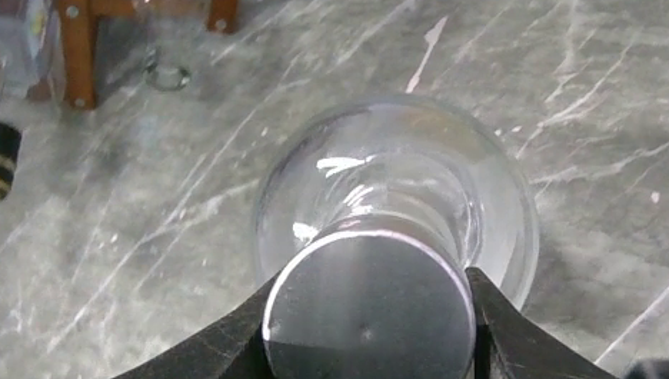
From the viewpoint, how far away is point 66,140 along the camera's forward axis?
0.580m

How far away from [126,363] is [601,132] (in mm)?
332

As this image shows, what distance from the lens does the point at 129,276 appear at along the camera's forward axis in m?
0.459

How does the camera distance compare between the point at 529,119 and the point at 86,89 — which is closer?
the point at 529,119

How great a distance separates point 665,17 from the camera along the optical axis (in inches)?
12.23

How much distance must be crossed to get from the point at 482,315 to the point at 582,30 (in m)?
0.280

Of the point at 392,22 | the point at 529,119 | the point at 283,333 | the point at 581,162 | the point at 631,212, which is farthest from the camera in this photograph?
the point at 392,22

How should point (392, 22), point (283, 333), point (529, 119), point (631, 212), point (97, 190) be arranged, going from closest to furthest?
point (283, 333)
point (631, 212)
point (529, 119)
point (392, 22)
point (97, 190)

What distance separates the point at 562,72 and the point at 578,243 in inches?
3.99

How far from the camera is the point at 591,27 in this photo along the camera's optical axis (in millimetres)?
333

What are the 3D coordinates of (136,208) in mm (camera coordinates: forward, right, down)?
(487, -147, 14)

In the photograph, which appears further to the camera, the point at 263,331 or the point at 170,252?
the point at 170,252

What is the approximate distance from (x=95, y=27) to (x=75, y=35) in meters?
0.019

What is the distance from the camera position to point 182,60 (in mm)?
418

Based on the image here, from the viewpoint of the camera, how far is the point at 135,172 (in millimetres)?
507

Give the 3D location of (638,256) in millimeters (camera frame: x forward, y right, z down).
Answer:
(271, 140, 31)

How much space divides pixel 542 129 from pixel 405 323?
0.841 feet

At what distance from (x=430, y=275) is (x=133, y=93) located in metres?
0.501

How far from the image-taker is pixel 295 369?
9.9 centimetres

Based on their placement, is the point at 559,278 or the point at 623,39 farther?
the point at 623,39

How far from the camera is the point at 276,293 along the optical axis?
0.327 feet

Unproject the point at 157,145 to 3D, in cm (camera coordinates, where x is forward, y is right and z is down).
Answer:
(50.4, -13.5, -3.4)

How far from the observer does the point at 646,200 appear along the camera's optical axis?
27.8 centimetres
